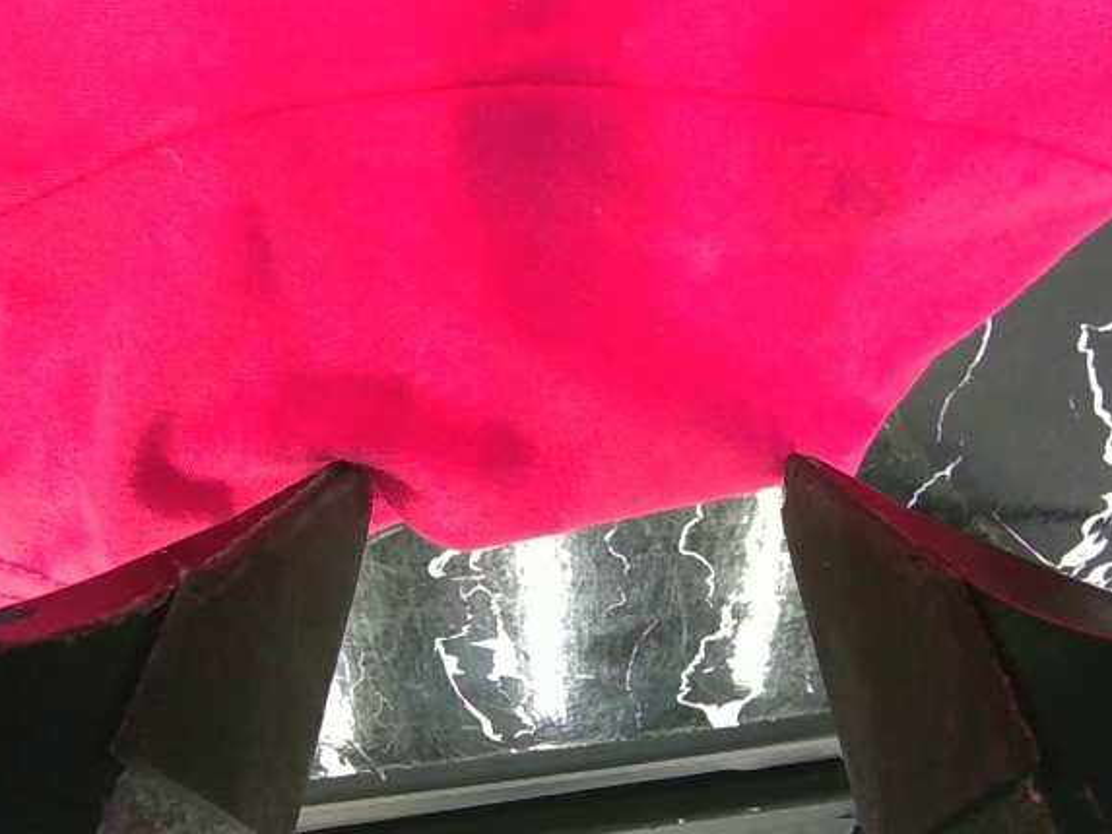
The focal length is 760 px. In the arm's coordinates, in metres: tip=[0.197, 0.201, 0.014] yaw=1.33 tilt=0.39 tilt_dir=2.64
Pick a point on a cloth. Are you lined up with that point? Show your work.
Cloth: pixel (552, 214)
Where the gripper would land: (569, 475)
Gap right in the image ≈ -0.002 m
Gap up in the image ≈ 0.052 m
Image right, in the arm's axes = (cos(yaw), sin(yaw)) = (cos(1.33), sin(1.33)) = (0.238, 0.971)
Image up, in the arm's axes = (-sin(yaw), cos(yaw)) = (-0.971, 0.238)
Move = gap right × image right + gap up × image up = -0.002 × (0.238, 0.971) + 0.052 × (-0.971, 0.238) = (-0.051, 0.010) m
Target = tip + move = (0.197, 0.201) + (-0.051, 0.010) = (0.146, 0.211) m
Length of the move = √((-0.051)² + 0.010²) = 0.052 m
Lined up (within 0.02 m)? 0.052 ≥ 0.02, so no
